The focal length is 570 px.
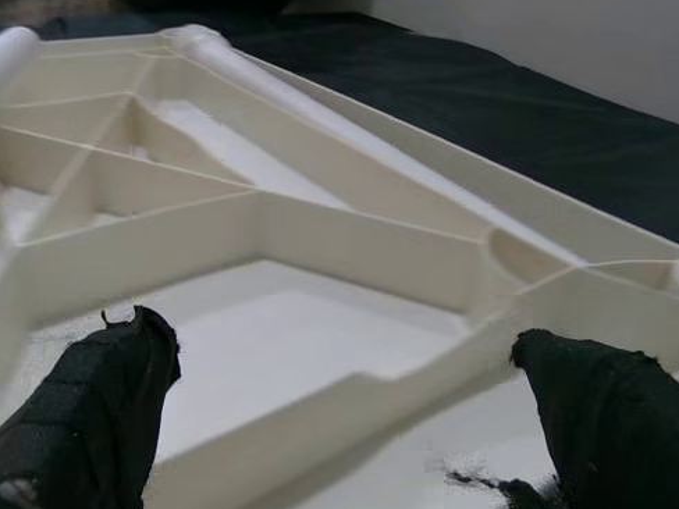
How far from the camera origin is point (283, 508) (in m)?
0.149

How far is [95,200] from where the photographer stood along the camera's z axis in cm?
28.0

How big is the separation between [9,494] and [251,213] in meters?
0.200

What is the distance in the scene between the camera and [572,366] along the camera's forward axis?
0.089 m

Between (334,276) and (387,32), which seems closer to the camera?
(334,276)

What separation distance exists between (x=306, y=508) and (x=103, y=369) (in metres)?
0.093

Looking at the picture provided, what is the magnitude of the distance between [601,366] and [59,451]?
72mm

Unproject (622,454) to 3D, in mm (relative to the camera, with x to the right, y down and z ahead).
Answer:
(37, 26, 75)

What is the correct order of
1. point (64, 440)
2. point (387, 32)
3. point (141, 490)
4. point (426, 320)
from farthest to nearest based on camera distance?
1. point (387, 32)
2. point (426, 320)
3. point (141, 490)
4. point (64, 440)

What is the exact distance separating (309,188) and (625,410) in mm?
254

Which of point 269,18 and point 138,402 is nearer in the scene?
point 138,402

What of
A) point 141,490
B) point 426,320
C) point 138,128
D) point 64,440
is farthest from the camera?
point 138,128

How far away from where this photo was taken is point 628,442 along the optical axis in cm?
7.5

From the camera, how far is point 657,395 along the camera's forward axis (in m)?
0.074

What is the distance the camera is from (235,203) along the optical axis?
0.820ft

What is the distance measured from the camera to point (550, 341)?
0.099 metres

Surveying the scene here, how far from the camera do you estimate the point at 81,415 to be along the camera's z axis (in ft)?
0.217

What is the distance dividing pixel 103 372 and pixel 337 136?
24.9cm

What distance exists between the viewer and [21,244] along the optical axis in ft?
0.690

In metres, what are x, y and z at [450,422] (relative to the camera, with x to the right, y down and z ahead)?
(0.034, 0.051, 0.174)

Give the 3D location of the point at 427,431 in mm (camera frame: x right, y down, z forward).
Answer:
(27, 53, 171)

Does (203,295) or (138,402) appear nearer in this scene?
(138,402)

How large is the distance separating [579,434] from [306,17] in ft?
2.732
